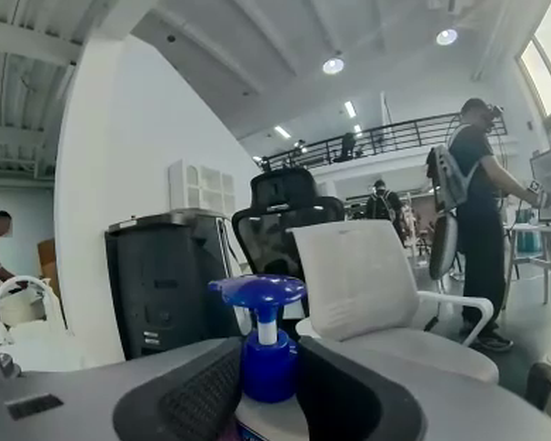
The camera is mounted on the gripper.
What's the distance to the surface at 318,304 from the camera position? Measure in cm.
~64.7cm

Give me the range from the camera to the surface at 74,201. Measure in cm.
~83.8cm

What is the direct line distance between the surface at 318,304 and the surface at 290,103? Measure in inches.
~254.2in

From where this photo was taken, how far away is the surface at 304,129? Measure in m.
~6.386m

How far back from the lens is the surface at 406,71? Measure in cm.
~468.2cm

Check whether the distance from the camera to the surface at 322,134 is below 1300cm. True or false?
true

